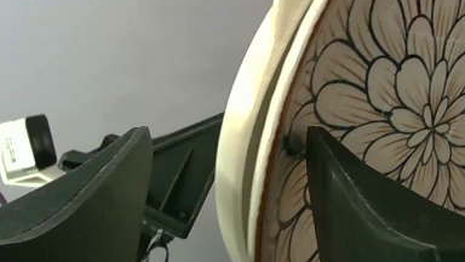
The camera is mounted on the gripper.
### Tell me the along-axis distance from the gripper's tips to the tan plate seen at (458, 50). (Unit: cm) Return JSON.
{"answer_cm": 4.6}

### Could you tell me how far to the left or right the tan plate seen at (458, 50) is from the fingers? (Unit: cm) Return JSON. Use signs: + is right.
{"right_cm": 9.0}

